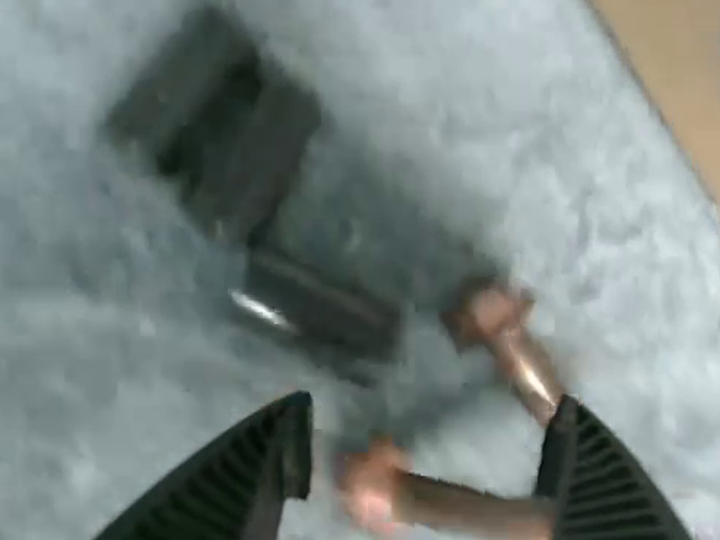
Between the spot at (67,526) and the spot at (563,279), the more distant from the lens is the spot at (563,279).
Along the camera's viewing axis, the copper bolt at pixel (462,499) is 5.3 inches out.
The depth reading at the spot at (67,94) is 5.7 inches.
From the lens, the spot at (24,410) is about 5.3 inches away.
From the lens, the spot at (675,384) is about 6.3 inches away.
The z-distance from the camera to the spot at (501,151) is 6.3 inches.
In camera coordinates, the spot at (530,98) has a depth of 6.4 inches.
